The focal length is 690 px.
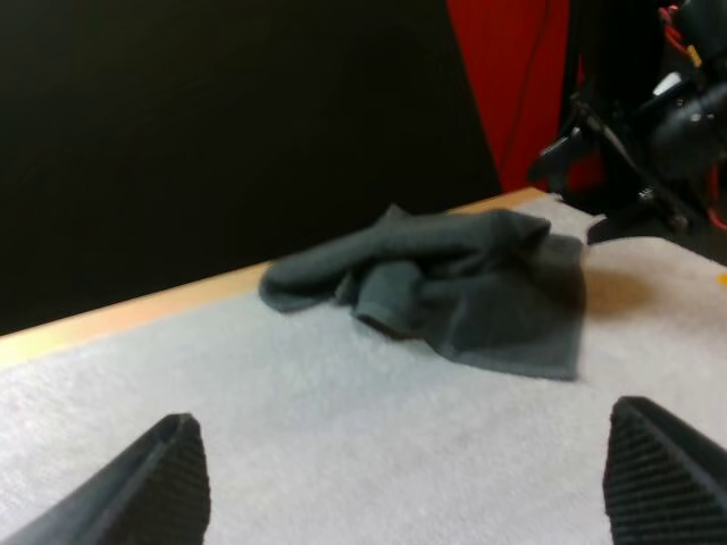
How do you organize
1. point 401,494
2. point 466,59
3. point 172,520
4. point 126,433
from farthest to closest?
point 466,59, point 126,433, point 401,494, point 172,520

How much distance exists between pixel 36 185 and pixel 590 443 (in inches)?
27.76

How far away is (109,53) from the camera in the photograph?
0.802 metres

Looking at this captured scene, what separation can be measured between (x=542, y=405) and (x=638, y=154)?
210mm

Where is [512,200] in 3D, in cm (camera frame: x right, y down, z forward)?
(18.8, -11.9, 96.8)

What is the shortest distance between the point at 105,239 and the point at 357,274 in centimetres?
39.1

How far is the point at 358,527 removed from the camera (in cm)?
46.5

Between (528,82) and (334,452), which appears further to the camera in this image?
(528,82)

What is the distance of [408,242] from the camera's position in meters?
0.673

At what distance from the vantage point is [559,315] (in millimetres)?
672

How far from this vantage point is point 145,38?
81.1cm

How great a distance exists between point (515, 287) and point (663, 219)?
0.163 metres

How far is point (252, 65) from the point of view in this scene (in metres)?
0.861

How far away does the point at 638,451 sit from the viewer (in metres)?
0.090

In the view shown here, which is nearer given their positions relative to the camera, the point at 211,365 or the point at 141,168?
the point at 211,365

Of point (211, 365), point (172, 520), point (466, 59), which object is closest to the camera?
point (172, 520)

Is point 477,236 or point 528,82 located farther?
point 528,82

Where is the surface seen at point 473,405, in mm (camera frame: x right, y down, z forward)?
(78, 100, 570)

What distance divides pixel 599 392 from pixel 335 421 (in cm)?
22.1

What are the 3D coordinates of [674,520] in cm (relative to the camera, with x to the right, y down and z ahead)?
(3.5, 2.8, 8.3)

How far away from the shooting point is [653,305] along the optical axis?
69.7cm

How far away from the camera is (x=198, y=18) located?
32.67 inches

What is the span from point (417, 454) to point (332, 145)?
0.537 m
